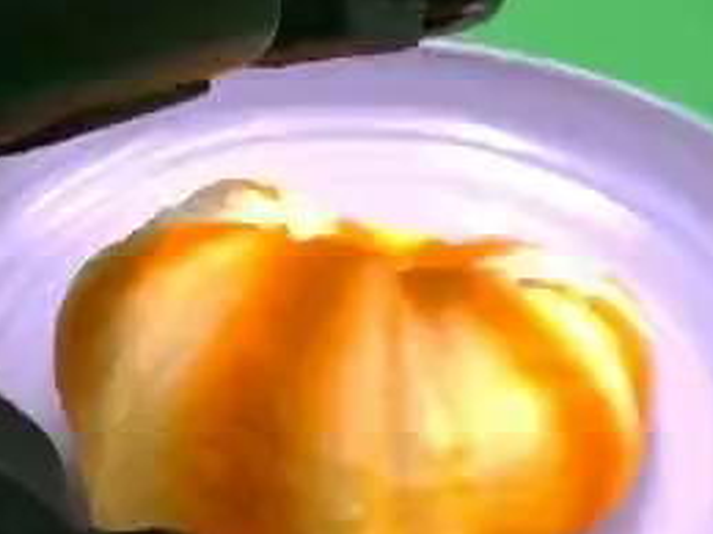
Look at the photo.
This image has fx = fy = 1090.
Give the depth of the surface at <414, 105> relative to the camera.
The camera is 28.3 centimetres from the surface at <414, 105>.
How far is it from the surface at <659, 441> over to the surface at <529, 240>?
Somewhere around 6.6 centimetres.
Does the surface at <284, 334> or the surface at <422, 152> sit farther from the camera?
It would be the surface at <422, 152>.
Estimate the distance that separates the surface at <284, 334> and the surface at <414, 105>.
roughly 13.8 centimetres
